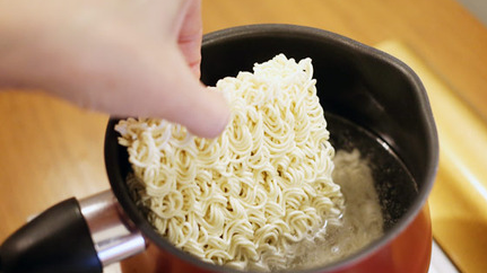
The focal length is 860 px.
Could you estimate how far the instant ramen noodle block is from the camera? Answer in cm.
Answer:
Approx. 43.3 centimetres
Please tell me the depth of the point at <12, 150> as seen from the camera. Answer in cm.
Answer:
Approx. 60.1 centimetres
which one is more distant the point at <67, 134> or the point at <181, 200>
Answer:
The point at <67, 134>
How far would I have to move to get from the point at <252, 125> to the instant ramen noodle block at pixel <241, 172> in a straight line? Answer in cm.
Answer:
Approx. 2.5 centimetres
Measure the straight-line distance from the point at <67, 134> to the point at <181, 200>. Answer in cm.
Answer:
Approx. 22.5 centimetres
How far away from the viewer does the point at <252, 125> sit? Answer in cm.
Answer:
Approx. 43.8 centimetres
